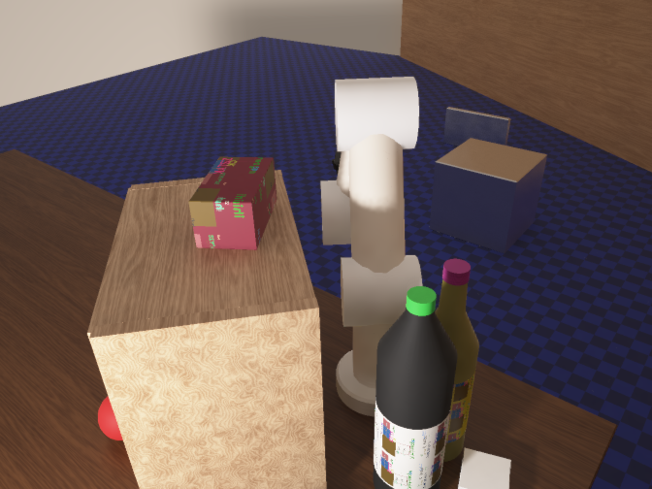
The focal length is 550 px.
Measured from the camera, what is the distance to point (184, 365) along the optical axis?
554 mm

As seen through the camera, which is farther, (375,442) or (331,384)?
(331,384)

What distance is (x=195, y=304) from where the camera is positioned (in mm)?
557

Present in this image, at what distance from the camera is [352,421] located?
822 millimetres

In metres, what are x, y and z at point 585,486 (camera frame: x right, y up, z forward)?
(0.338, -0.316, 0.725)

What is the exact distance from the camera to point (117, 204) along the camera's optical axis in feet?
4.744

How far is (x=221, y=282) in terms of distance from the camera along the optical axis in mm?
588

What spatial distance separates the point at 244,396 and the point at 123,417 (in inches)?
5.05

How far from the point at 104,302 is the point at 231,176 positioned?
212 mm

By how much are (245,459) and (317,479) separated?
104 millimetres

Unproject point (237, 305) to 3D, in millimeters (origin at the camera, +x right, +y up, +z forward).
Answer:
(-90, -62, 554)

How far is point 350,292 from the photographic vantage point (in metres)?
0.730

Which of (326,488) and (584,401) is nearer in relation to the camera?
(326,488)

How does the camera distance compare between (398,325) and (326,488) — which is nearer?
(398,325)

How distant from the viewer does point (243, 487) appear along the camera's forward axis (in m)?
0.672

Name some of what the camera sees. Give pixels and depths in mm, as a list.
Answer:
- box (234, 203): 610 mm
- bottle (413, 397): 591 mm

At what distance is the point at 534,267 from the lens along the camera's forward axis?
2313 millimetres

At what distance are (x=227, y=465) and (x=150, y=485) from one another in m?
0.093
